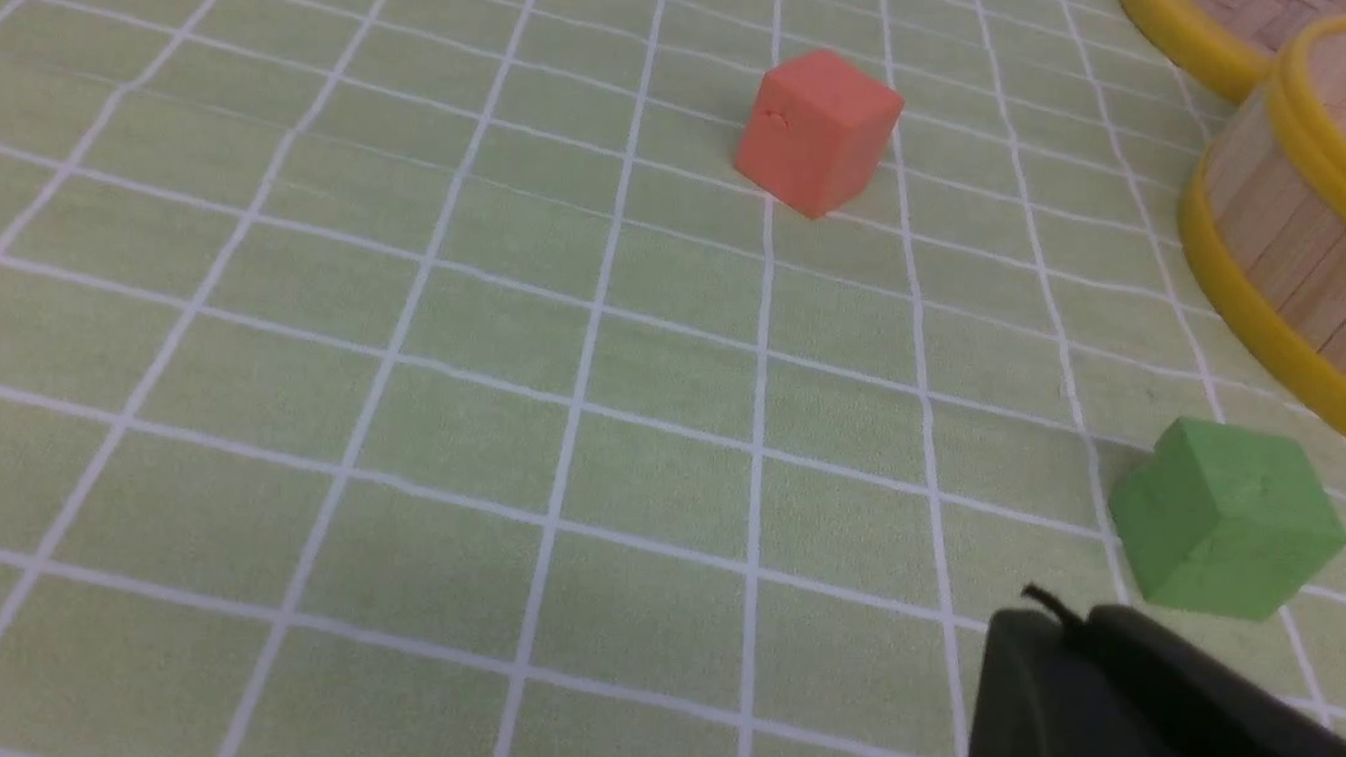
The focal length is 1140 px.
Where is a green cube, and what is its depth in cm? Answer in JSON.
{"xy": [1225, 520], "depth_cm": 26.6}
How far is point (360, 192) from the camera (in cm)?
32.4
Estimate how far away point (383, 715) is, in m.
0.218
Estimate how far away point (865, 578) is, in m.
0.270
